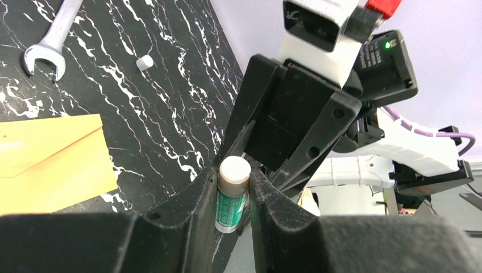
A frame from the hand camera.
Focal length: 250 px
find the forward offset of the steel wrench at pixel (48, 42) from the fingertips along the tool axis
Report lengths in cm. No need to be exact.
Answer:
~20cm.
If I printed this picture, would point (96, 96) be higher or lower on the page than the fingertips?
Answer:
Higher.
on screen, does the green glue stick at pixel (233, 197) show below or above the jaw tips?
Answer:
Below.
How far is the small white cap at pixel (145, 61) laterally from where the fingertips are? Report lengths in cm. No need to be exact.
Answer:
15cm to the left.
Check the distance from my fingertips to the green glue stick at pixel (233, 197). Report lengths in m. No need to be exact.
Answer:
~0.02m.
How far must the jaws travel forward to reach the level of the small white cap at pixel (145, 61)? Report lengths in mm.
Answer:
~283mm.
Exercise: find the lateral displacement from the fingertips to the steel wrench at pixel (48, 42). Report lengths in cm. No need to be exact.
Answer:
23cm to the left.
